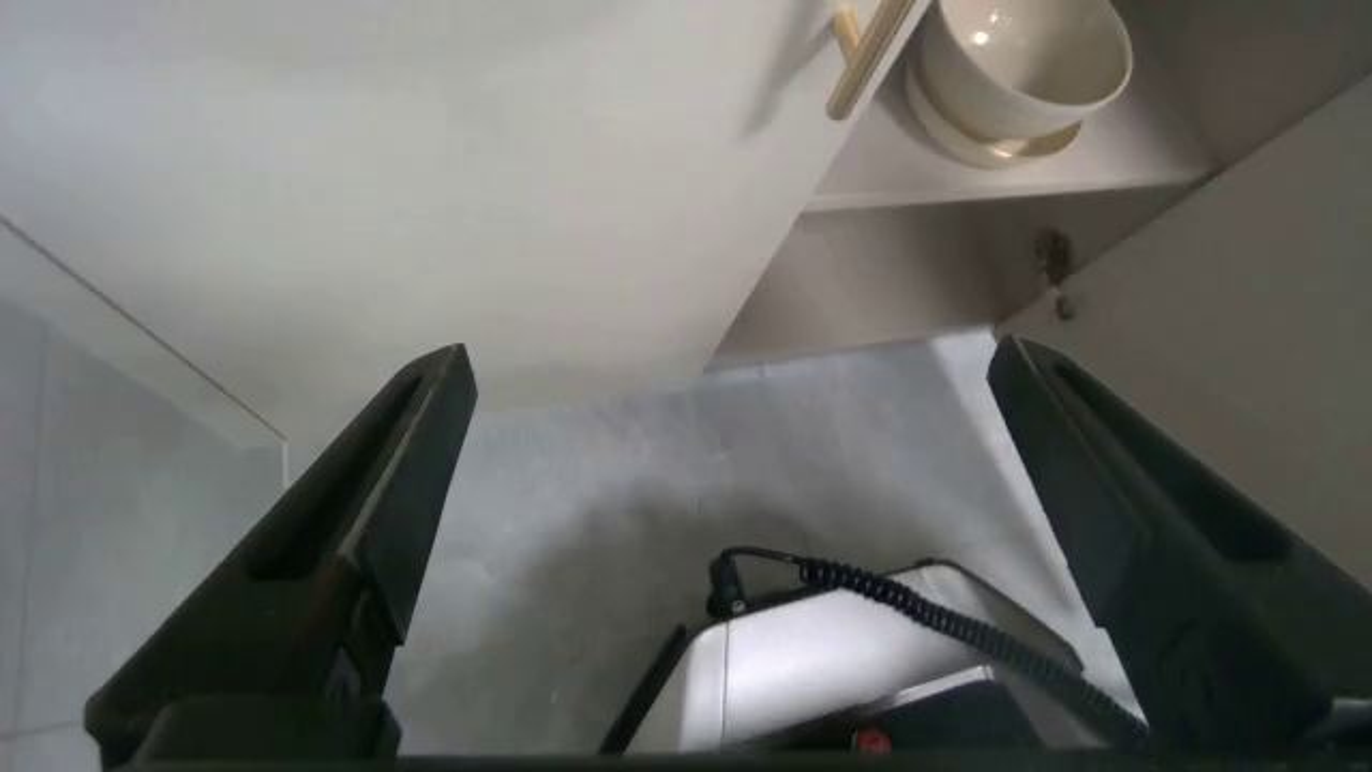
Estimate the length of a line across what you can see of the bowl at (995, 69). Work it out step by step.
Real size ≈ 13.9 cm
Endpoints: (922, 69), (1130, 69)
Size in pixels = 1130 - 922 = 208 px
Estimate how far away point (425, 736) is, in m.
0.683
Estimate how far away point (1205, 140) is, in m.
0.550
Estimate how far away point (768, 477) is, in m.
0.850
